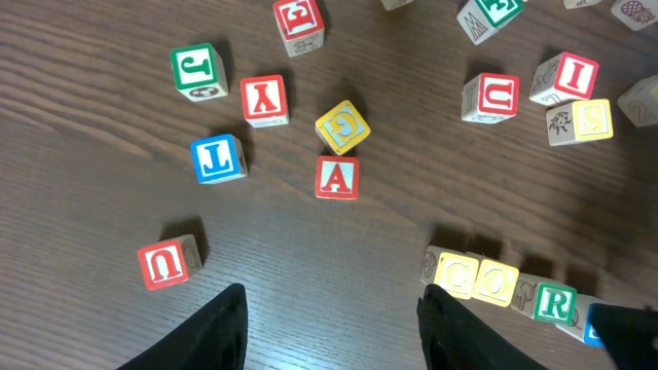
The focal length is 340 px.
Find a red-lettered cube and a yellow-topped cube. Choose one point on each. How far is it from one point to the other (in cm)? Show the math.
Red-lettered cube: pixel (336, 179), depth ≈ 24.0 cm
Yellow-topped cube: pixel (341, 126), depth ≈ 24.1 cm
Difference across the image ≈ 3.8 cm
Depth difference = 24.1 - 24.0 = 0.1 cm
Distance = √(difference across the image² + depth difference²) = √(3.8² + 0.1²) = 3.8 cm
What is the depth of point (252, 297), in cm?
26.6
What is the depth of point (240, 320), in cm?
9.0
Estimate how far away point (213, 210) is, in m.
0.265
